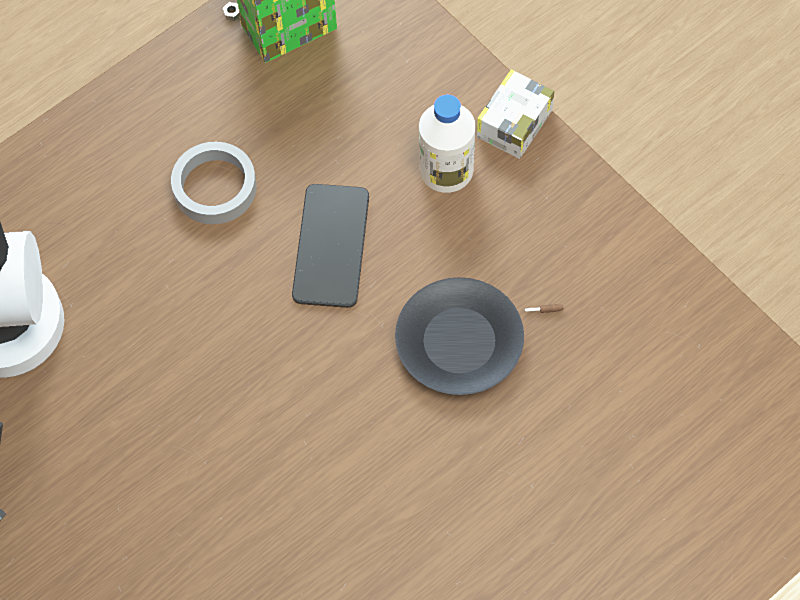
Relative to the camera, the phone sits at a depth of 1.98 m.
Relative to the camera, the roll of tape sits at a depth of 2.03 m.
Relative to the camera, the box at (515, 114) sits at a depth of 2.02 m.
